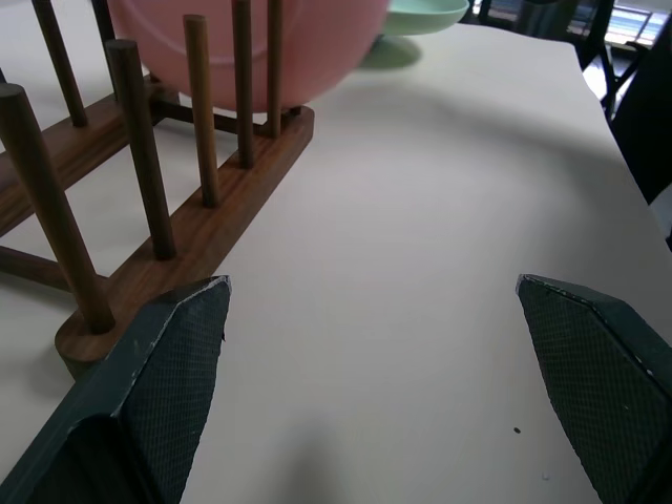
excess range of the surface at [450, 205] relative to the surface at [156, 306] (centimetres): 17
the surface at [60, 129] depth (centimetres): 23
depth of the surface at [271, 447] (centimetres): 13
